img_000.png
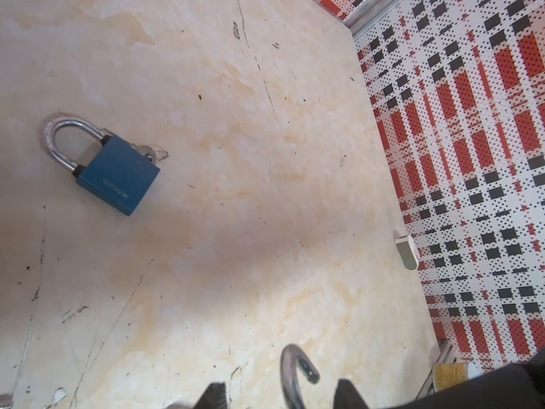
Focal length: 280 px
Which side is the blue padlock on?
Left.
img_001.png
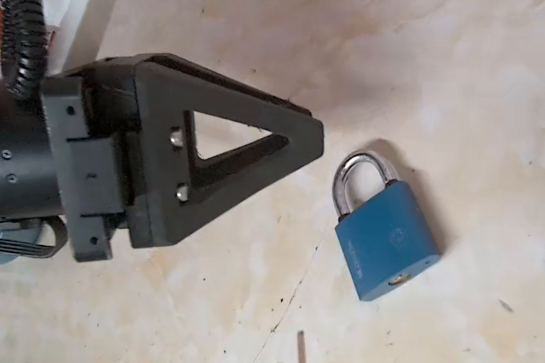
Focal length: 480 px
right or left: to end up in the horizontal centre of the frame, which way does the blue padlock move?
Left.
